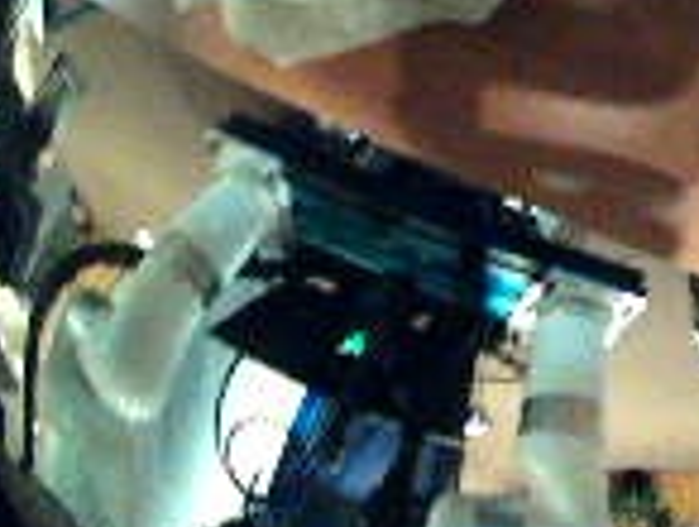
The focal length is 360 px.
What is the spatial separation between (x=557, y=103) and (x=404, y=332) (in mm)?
431

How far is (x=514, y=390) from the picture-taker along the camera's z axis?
2.373m

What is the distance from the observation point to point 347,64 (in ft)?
0.836

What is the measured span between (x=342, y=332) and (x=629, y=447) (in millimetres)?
3642

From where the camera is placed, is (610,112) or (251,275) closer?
(610,112)

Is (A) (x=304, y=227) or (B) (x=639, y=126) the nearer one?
(B) (x=639, y=126)

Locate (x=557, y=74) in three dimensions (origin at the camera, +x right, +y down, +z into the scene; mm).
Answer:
(113, -113, 170)

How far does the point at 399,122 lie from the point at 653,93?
0.184 metres

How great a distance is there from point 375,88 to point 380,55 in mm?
27

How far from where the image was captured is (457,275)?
45.3cm

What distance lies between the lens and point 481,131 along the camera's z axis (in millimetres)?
231

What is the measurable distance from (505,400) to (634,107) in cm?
280.5

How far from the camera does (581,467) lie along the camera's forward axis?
283mm

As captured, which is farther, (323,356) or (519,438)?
(323,356)

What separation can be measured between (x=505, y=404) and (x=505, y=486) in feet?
12.334

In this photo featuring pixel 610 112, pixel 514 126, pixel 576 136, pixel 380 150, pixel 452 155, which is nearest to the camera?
pixel 610 112

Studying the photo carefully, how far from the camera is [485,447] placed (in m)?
3.733

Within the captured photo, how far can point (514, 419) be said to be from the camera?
2.787m

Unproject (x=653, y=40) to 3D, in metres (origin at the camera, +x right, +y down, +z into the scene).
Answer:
(0.151, -0.122, 0.120)

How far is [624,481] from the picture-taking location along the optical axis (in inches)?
124.31

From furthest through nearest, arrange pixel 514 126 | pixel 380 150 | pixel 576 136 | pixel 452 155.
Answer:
1. pixel 380 150
2. pixel 452 155
3. pixel 514 126
4. pixel 576 136

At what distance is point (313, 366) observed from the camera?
0.524 m

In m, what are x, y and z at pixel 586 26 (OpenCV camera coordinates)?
(0.116, -0.132, 0.140)
